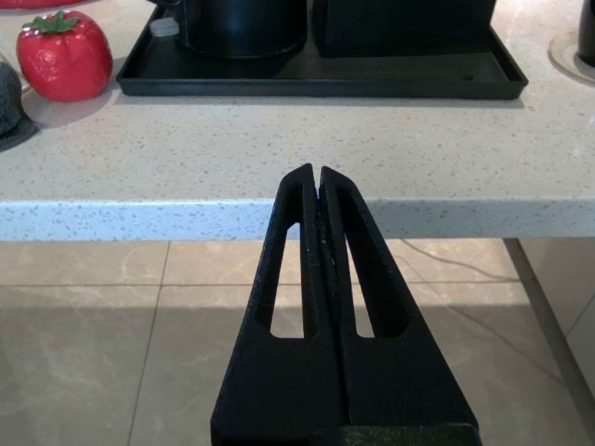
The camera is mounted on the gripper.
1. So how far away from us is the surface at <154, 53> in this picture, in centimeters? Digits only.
48.9
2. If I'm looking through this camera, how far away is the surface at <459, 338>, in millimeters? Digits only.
1182
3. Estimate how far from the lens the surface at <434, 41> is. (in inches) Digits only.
19.7
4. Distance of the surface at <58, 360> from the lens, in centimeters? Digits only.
121.8
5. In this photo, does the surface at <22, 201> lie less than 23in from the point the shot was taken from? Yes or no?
yes
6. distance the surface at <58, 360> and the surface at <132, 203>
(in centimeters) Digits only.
106.5
